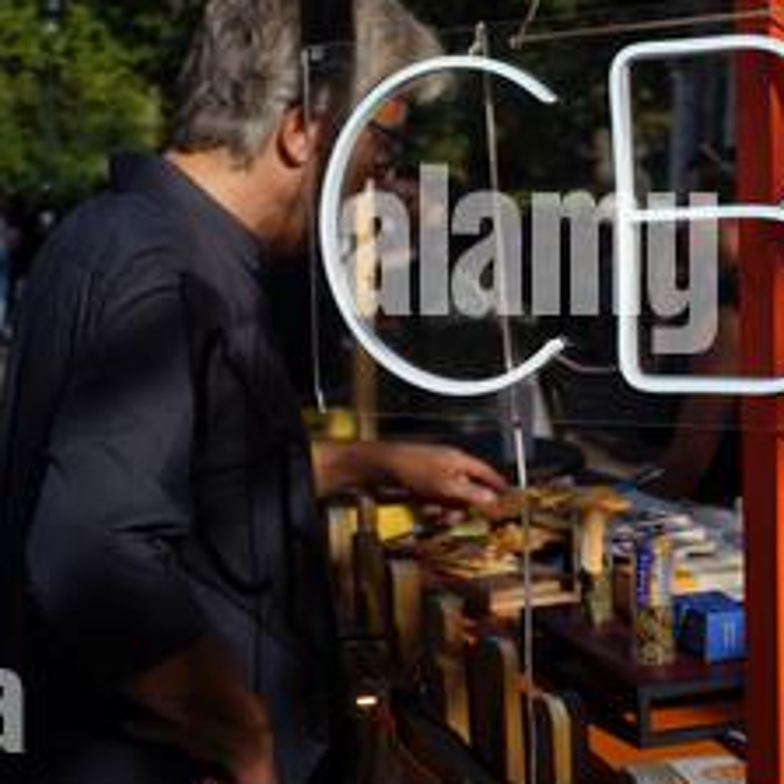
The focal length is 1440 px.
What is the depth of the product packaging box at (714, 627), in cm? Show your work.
Edges: (674, 627), (745, 627)
True size ~ 10.6 cm
Apparent size = 745 - 674 = 71 px
Distance from the camera = focal length * true size / apparent size = 1440 * 10.6 / 71 = 215.0 cm
